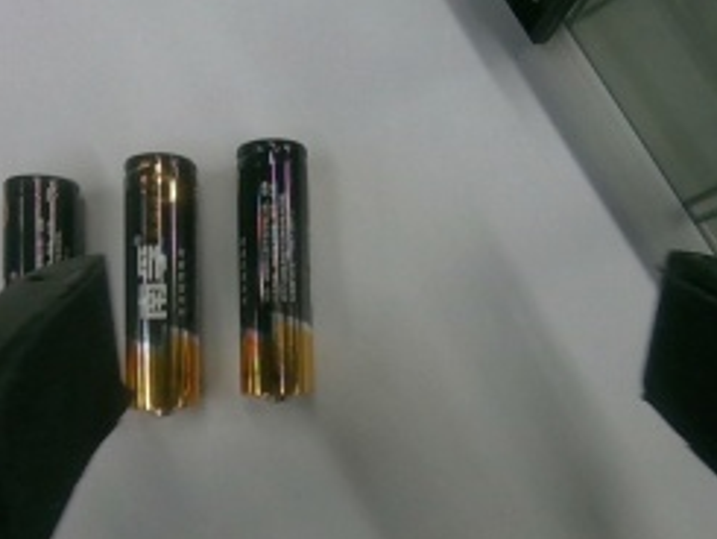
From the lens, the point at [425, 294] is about 13.1 cm away.
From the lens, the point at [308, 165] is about 13.4 cm away.
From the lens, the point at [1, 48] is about 13.7 cm away.
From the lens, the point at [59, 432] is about 7.4 cm away.
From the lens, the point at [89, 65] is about 13.7 cm away.
